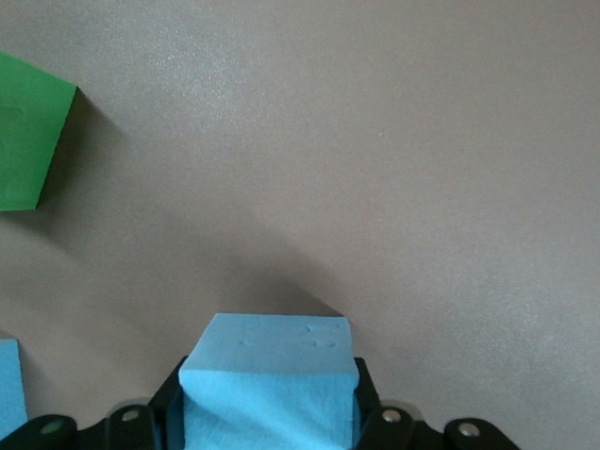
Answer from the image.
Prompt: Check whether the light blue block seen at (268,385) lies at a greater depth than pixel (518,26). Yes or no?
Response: no

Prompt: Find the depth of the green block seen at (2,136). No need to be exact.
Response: 15 centimeters

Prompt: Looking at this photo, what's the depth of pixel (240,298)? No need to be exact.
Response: 19 centimeters

